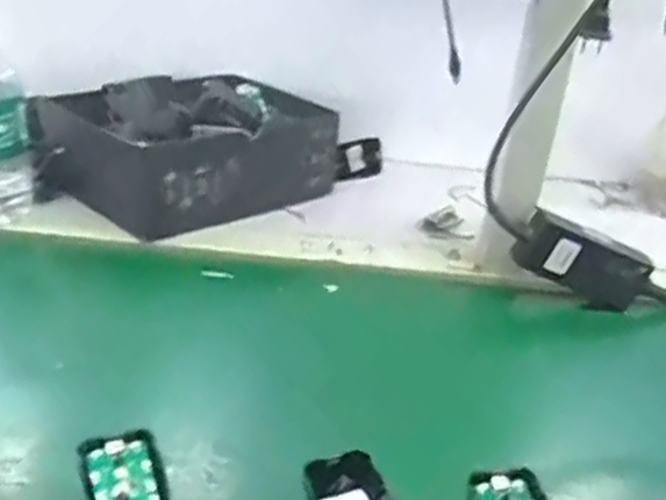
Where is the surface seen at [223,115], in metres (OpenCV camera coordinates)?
(-0.114, -0.140, 0.839)

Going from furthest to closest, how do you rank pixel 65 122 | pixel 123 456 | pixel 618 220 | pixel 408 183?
pixel 408 183
pixel 618 220
pixel 65 122
pixel 123 456

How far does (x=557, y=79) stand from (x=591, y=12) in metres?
0.068

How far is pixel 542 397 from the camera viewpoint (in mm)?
839

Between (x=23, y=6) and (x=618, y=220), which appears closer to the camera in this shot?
(x=618, y=220)

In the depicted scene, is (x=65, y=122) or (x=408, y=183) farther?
(x=408, y=183)

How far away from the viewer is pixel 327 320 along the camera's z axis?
711 mm

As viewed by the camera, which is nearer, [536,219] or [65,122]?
[536,219]

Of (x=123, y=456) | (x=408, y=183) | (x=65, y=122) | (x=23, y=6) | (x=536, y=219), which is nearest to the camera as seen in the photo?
(x=123, y=456)

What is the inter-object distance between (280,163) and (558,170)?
0.455 m

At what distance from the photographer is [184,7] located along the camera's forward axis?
4.317 feet

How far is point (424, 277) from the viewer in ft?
2.273

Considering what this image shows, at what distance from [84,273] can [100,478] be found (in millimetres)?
312

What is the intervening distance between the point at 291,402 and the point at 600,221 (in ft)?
1.441

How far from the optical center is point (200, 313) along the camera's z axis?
0.716 m

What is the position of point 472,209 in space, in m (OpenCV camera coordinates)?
(0.149, -0.043, 0.862)

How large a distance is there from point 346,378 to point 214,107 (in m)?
0.315

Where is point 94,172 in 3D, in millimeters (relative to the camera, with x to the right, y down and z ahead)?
(-223, -72, 750)

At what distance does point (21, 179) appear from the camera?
0.744m

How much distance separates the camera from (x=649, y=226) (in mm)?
895

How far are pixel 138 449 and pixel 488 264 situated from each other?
38.1 cm

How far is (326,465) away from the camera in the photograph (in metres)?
0.462

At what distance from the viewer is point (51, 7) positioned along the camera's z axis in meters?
1.392
